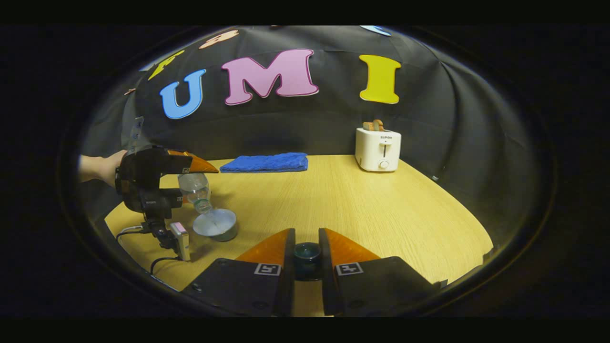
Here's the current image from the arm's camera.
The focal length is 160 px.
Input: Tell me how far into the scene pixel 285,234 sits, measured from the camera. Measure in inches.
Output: Roughly 5.0in.
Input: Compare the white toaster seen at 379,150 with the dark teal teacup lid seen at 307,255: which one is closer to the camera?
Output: The nearer one is the dark teal teacup lid.
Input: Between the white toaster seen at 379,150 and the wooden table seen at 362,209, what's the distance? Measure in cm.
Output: 26.2cm
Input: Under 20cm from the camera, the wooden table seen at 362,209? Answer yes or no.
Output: no
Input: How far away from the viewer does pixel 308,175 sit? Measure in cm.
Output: It's 51.9cm away.
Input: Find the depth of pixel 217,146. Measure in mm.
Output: It's roughly 675mm from the lens.
